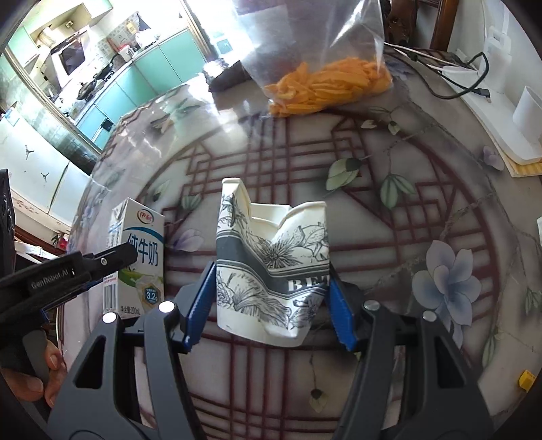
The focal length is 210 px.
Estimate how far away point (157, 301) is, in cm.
15.7
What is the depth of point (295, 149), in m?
0.20
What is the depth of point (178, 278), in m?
0.18
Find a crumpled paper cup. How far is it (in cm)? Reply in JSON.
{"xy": [271, 267], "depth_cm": 10.4}
